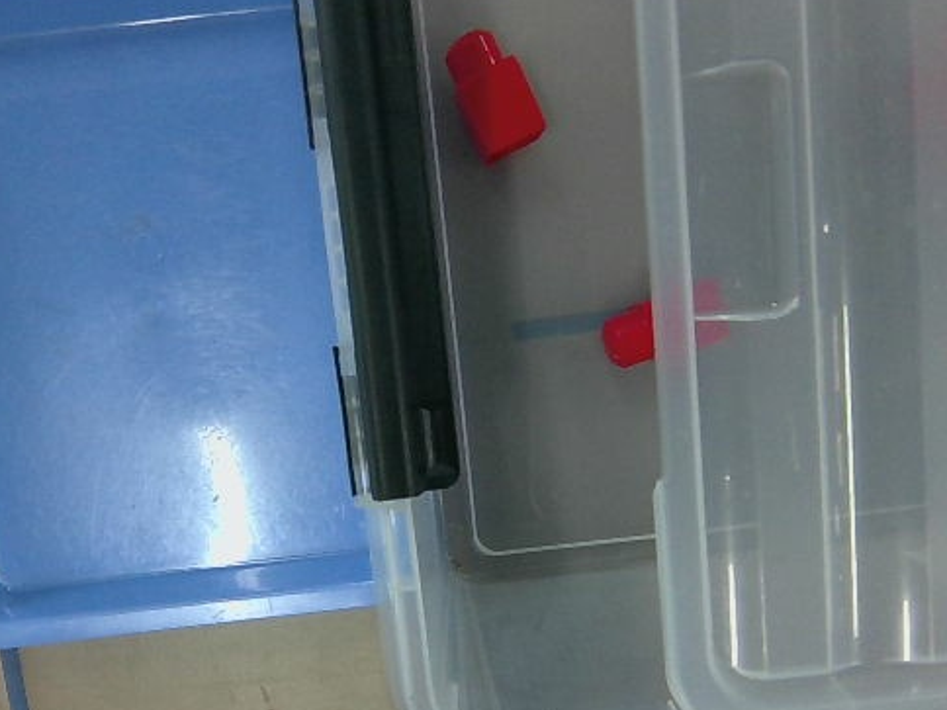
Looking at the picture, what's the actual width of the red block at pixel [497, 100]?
roughly 0.033m
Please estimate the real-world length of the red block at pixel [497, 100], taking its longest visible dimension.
roughly 0.061m
